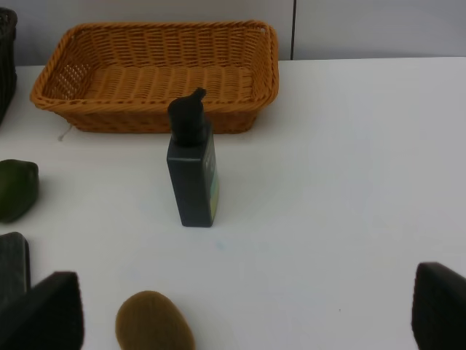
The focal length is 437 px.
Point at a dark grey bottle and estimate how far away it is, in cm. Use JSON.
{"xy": [193, 169], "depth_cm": 38.7}
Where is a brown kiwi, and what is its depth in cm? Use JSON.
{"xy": [154, 321], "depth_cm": 35.7}
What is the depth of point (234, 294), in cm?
41.0
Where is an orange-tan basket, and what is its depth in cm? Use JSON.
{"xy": [157, 76], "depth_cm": 66.6}
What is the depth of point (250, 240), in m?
0.451
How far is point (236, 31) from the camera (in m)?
0.643
